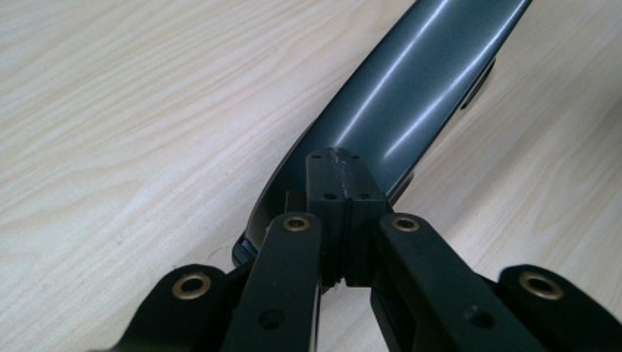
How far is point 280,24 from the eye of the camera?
24.1cm

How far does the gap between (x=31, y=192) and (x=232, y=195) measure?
10.4 cm

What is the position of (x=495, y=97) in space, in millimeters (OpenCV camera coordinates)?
(138, -58, 234)

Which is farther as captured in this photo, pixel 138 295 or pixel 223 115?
pixel 223 115

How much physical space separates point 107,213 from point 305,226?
138 millimetres

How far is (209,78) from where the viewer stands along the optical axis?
21.1 cm

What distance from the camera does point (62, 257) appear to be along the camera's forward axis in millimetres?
154

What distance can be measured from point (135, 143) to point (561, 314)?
0.200 meters

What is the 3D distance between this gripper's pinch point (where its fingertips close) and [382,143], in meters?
0.026

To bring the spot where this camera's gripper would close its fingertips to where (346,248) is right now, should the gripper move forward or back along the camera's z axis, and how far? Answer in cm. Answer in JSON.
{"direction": "back", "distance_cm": 2.6}

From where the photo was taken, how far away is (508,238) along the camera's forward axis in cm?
18.6

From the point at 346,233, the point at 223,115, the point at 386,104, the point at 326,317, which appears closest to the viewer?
the point at 346,233

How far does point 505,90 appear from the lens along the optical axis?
9.40 inches

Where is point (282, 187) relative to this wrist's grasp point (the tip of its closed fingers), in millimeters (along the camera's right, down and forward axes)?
(-21, -2, 13)

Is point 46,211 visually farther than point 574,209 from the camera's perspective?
No

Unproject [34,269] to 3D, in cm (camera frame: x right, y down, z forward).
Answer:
(-13.2, 4.5, 15.1)

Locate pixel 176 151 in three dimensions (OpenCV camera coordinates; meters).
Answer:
(-0.078, -0.014, 0.185)

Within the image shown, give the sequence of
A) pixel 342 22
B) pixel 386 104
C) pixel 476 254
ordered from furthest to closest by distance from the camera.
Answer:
pixel 342 22, pixel 476 254, pixel 386 104

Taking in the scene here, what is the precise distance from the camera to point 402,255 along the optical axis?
2.57 inches

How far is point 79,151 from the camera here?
179mm

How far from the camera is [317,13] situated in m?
0.250

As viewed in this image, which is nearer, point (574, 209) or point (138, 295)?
point (138, 295)

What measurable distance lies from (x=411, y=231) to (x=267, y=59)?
0.607ft

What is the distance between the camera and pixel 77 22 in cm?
21.8

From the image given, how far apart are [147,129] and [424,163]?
0.564 feet

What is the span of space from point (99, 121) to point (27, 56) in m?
0.071

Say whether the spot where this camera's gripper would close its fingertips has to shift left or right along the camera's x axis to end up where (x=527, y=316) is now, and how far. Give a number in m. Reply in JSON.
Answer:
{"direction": "right", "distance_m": 0.027}
